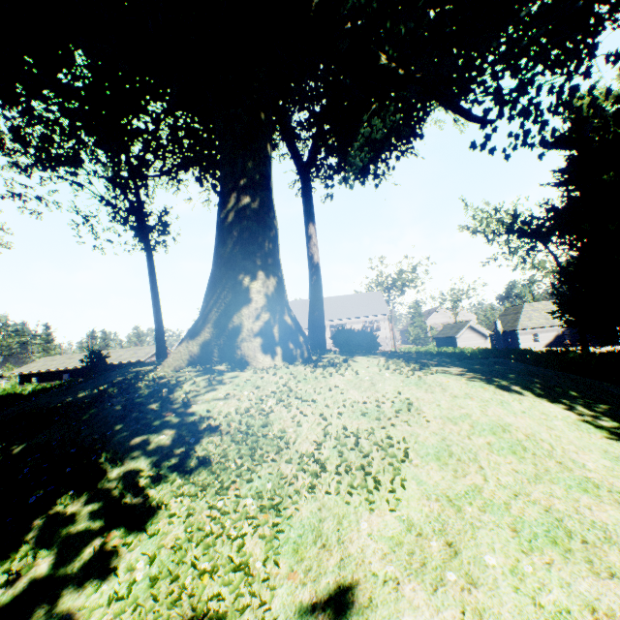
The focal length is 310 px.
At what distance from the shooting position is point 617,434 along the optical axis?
213 inches

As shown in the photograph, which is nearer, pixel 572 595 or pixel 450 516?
pixel 572 595

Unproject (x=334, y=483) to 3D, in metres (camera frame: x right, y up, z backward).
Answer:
(0.32, -2.25, -4.02)

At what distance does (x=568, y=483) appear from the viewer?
391cm

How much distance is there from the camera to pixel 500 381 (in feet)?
25.3

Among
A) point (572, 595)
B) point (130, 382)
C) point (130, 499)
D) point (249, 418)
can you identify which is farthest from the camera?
point (130, 382)

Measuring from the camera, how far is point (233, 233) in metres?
9.06

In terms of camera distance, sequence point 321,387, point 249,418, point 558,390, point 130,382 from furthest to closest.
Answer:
point 130,382, point 558,390, point 321,387, point 249,418

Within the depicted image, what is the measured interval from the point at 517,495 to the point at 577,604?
4.66ft

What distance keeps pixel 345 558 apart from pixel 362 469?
134 centimetres

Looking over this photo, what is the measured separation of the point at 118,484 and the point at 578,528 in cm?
585

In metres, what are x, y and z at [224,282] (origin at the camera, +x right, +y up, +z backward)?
(-2.52, 0.81, -9.12)

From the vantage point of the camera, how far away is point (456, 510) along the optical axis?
353cm

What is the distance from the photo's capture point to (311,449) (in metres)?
4.73

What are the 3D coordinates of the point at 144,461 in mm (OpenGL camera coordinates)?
(-2697, -2476, -5062)

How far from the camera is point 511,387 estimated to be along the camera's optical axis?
7258mm

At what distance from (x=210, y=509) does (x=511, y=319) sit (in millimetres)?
64000

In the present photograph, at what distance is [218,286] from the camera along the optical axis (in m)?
9.27

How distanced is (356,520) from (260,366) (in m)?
5.45

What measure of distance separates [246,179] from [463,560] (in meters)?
9.58

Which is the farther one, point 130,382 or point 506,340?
point 506,340

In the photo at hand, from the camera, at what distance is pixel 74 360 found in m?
50.0

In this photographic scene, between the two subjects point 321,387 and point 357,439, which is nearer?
point 357,439
